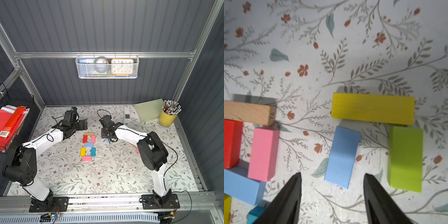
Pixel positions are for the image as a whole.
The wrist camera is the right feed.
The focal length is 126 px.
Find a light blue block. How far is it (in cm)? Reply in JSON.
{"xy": [343, 157], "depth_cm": 14.2}
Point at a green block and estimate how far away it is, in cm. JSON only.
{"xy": [405, 159], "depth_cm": 13.0}
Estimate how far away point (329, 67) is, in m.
0.168
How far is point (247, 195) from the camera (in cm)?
16.1
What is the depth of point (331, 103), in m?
0.164
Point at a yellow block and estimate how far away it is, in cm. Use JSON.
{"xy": [372, 108], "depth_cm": 14.1}
